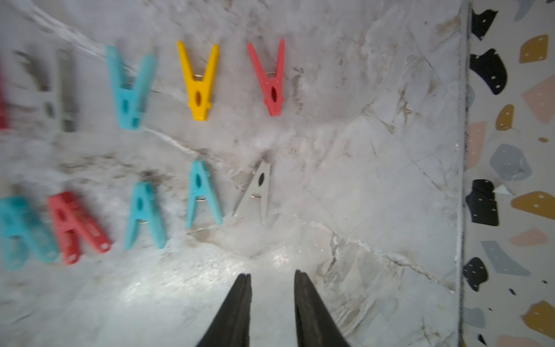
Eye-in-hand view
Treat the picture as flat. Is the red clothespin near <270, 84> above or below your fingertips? The red clothespin near <270, 84> appears above the fingertips in the picture.
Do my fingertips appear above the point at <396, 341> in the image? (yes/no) Yes.
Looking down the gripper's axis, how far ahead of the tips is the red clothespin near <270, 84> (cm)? Approx. 10.7 cm.
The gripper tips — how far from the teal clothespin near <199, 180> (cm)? Looks like 10.4 cm.
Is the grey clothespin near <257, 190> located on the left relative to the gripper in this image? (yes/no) yes
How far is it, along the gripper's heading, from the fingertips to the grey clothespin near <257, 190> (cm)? 8.9 cm more.
